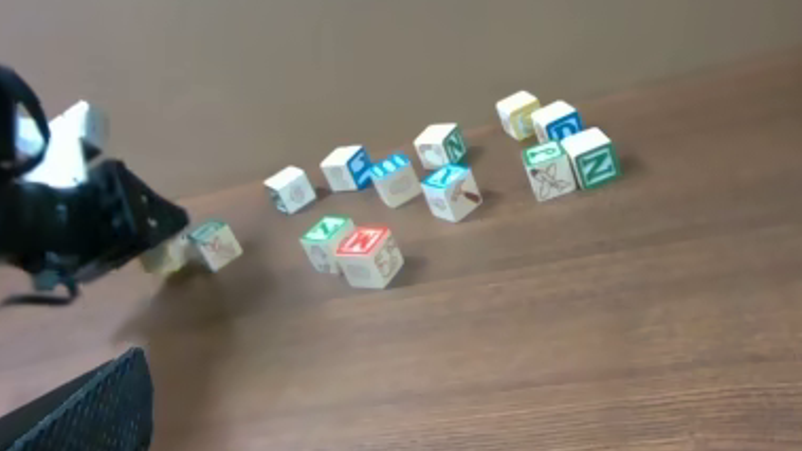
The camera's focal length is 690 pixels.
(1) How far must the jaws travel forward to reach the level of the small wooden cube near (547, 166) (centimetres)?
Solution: 36.4
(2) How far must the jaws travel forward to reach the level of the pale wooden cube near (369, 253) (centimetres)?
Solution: 31.0
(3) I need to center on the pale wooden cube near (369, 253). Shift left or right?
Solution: left
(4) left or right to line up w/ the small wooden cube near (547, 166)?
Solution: right
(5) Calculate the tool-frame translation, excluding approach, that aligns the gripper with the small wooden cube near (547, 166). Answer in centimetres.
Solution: right 4.3, down 14.5
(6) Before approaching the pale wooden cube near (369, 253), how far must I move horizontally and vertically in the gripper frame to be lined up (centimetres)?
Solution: left 7.7, down 18.2
